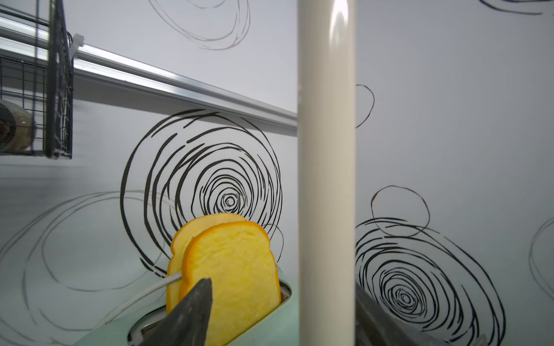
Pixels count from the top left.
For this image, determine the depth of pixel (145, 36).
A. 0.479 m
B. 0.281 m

B. 0.281 m

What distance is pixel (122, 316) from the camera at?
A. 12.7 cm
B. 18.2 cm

B. 18.2 cm

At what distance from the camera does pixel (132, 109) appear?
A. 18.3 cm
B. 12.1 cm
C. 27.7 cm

C. 27.7 cm

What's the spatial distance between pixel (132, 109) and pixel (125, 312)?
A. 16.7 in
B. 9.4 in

B. 9.4 in

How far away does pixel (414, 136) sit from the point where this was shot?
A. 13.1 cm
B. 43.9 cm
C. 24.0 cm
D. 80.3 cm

B. 43.9 cm

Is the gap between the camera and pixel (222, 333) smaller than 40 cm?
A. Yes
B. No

A. Yes

